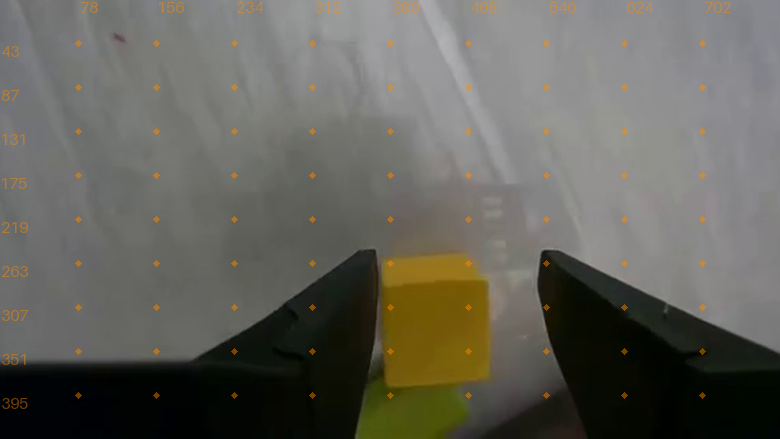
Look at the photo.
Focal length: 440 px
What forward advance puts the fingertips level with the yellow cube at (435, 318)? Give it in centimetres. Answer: 0.8
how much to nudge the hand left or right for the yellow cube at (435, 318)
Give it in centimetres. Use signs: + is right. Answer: -0.5
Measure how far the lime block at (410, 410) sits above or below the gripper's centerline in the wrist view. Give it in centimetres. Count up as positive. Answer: -5.9
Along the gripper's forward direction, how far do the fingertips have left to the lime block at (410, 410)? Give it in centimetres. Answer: 1.3
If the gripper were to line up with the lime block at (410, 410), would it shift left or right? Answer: left
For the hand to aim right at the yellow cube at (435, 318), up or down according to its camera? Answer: down
